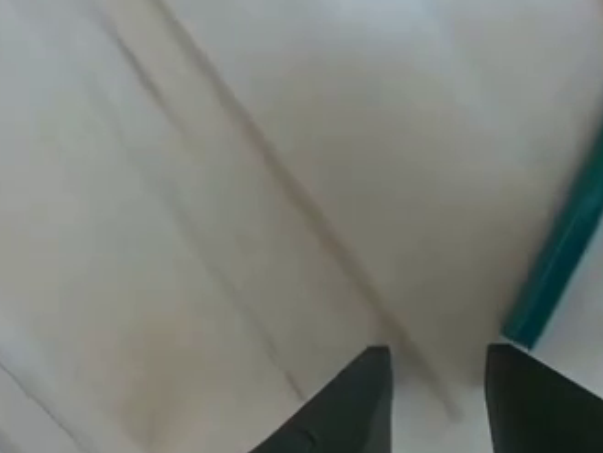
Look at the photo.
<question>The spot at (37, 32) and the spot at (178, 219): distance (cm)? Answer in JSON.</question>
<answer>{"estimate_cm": 3.5}</answer>
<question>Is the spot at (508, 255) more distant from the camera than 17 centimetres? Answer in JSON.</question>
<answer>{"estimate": false}</answer>
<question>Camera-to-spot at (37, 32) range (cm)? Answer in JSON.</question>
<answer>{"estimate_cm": 9.8}</answer>
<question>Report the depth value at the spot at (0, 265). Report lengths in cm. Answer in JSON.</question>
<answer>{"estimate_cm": 10.5}</answer>
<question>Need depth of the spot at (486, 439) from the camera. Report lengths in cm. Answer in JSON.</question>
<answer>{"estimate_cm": 10.7}</answer>
